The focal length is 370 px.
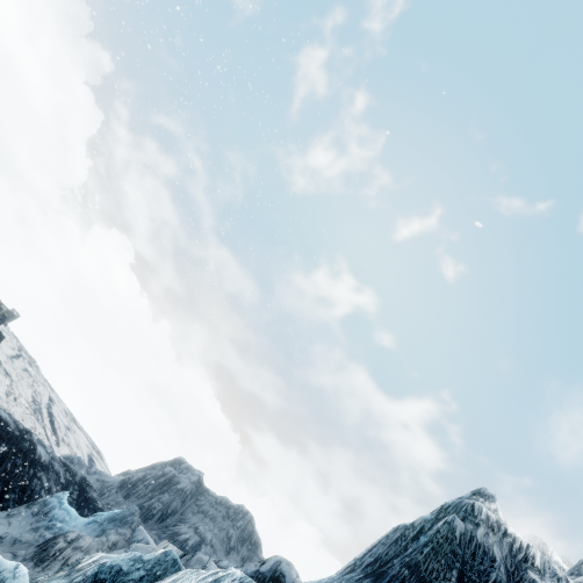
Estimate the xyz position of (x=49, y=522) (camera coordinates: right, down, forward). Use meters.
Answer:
(-9.32, 8.86, 12.94)

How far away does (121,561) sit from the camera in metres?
6.28

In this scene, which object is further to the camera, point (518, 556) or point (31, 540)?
point (518, 556)

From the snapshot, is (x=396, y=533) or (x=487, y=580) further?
(x=396, y=533)

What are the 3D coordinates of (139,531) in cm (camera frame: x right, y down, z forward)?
(-635, 998, 1434)

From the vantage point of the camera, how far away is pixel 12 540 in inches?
440

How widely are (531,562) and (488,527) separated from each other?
7.04ft

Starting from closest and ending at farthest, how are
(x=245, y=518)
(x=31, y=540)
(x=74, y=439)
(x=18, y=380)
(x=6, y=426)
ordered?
(x=31, y=540) → (x=6, y=426) → (x=245, y=518) → (x=18, y=380) → (x=74, y=439)

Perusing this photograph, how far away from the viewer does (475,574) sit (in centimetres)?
1760

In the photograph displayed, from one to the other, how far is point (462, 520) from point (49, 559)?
774 inches

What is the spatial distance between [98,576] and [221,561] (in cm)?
897

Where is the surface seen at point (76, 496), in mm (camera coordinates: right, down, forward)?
(-14415, 13691, 22723)

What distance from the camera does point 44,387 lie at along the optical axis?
51.0m

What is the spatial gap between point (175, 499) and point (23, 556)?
25225mm

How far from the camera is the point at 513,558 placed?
63.6 feet

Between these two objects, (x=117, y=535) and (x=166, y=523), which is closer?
(x=117, y=535)

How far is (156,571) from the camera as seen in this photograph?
634 cm

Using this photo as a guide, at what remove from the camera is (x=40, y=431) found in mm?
37097

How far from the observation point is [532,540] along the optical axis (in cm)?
3183

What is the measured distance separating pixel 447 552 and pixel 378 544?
4.23 metres

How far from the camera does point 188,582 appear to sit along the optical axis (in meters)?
5.00

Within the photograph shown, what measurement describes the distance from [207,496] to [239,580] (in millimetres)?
36754

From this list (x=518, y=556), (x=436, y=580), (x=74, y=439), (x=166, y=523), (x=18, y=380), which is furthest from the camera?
(x=74, y=439)
